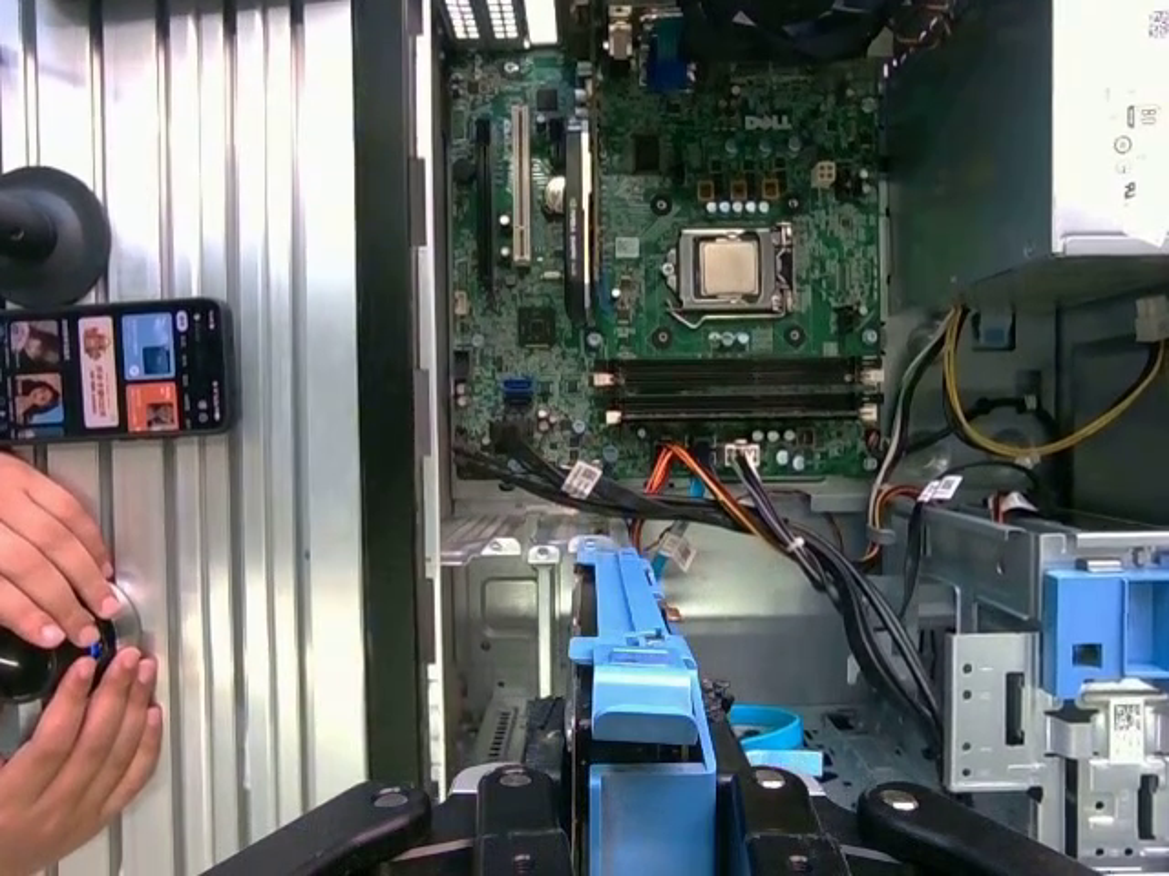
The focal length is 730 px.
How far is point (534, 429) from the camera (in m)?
0.409
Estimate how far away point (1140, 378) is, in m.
0.343
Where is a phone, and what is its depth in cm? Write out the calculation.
Location: (121, 373)
Edges: (111, 305), (118, 434)
Span in pixels = √((118 - 111)² + (434 - 305)²) = 129 px
True span ≈ 7.5 cm
Depth = focal length · true span / span in pixels = 730 · 7.5 / 129 = 42.4 cm
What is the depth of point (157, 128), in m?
0.426
